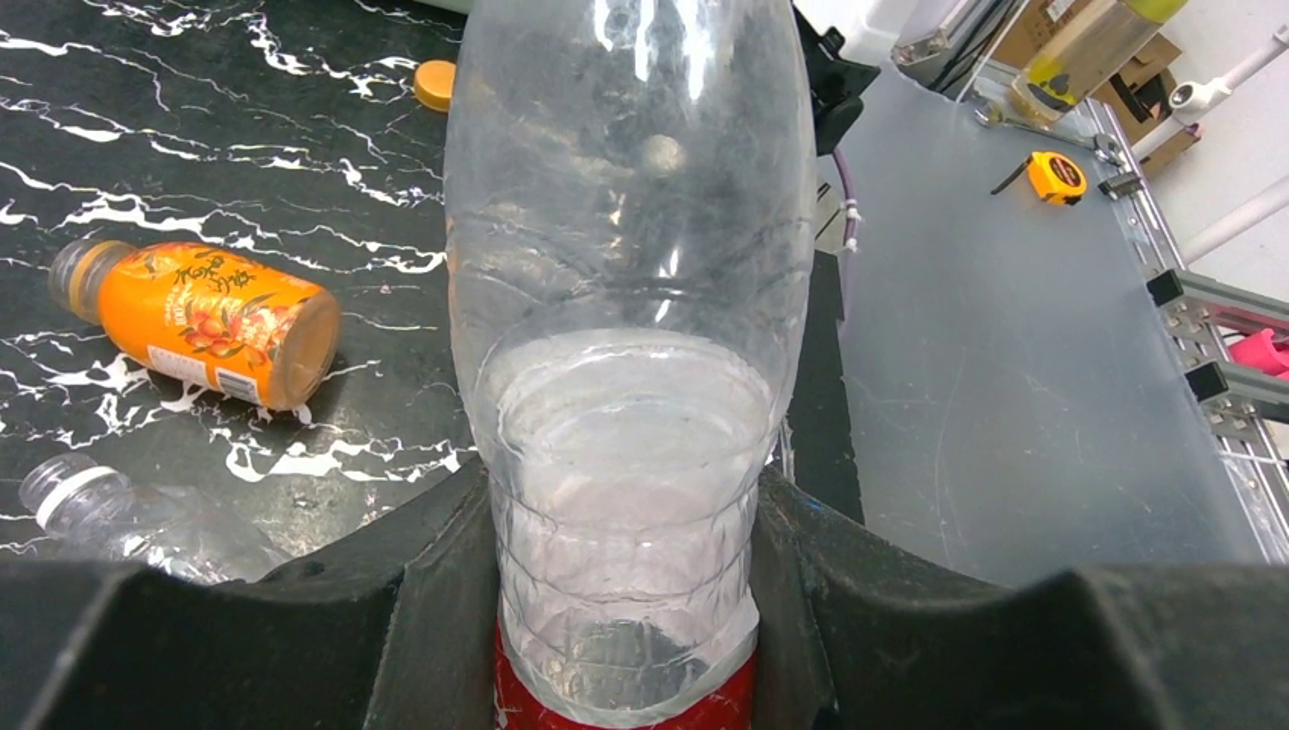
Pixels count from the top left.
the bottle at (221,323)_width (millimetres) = 60
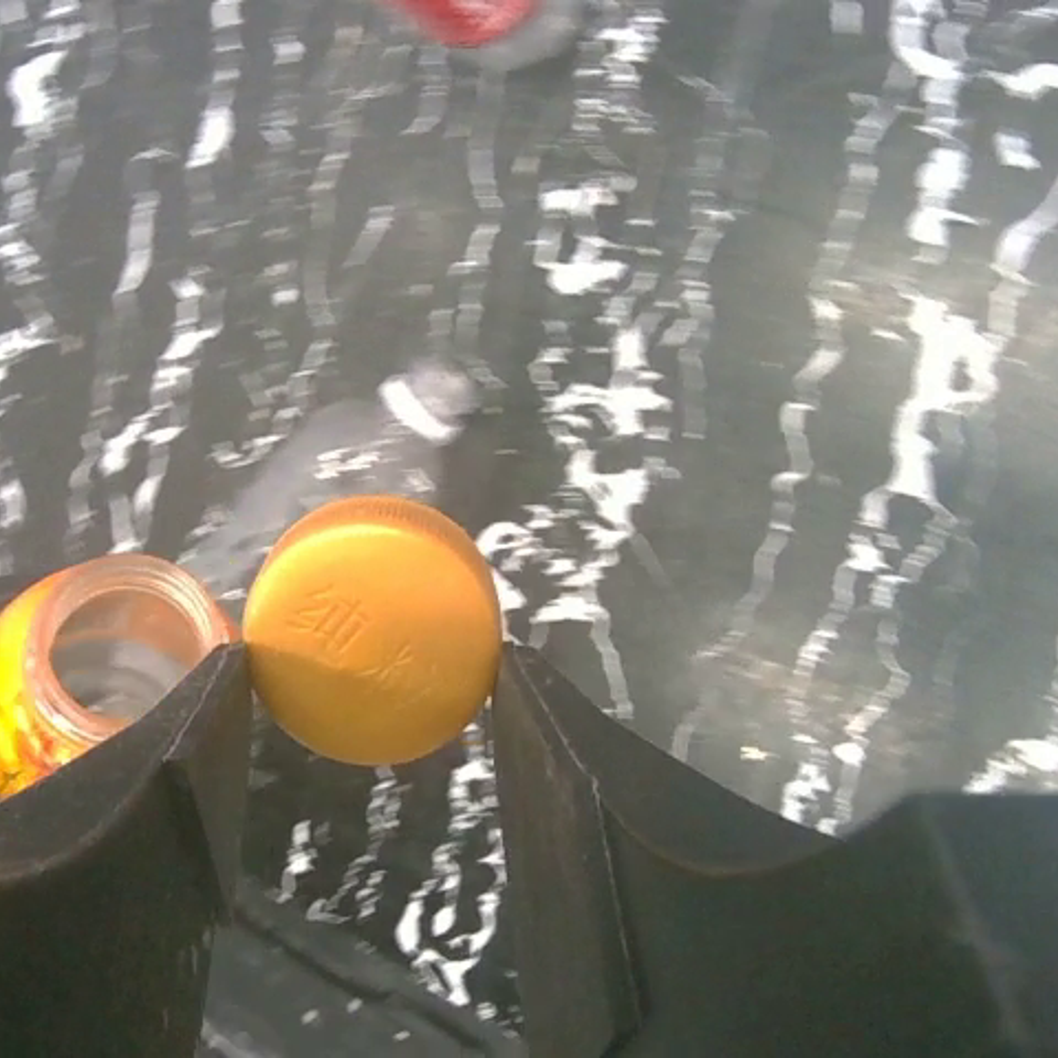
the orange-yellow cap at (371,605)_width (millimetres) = 37
